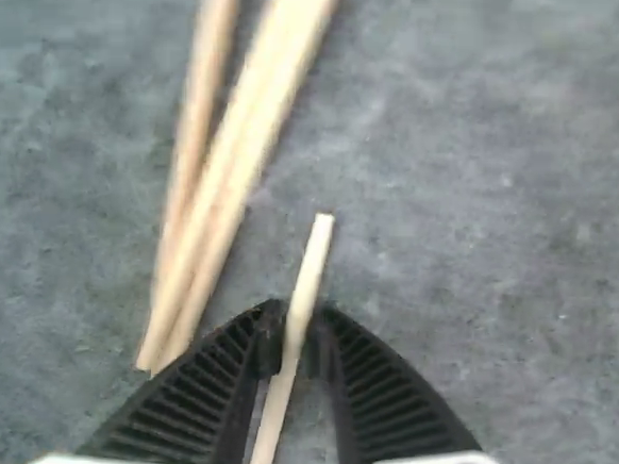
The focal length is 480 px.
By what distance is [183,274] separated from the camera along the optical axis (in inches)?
4.52

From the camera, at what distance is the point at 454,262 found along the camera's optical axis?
0.11 meters

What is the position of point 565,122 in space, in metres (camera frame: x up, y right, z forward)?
(0.024, 0.057, 0.106)

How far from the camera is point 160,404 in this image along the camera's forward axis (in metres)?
0.09

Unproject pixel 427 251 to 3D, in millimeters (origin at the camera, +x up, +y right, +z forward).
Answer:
(-5, 28, 114)

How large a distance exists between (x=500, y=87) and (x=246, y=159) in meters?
0.06

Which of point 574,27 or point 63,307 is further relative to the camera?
point 63,307

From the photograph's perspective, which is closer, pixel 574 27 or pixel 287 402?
pixel 574 27

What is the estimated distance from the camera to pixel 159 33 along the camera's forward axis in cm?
10.9

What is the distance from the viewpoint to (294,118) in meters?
0.11

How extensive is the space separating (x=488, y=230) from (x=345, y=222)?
0.110 ft

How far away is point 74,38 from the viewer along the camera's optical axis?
0.364ft

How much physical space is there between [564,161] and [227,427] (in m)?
0.09

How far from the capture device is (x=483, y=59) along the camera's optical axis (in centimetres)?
10.5

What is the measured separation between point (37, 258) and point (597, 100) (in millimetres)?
137

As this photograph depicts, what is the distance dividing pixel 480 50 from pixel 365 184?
0.04 meters

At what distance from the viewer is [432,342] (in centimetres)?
11.8

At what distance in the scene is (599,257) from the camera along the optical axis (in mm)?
111

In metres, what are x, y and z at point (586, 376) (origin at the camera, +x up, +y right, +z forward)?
(-0.036, 0.068, 0.116)
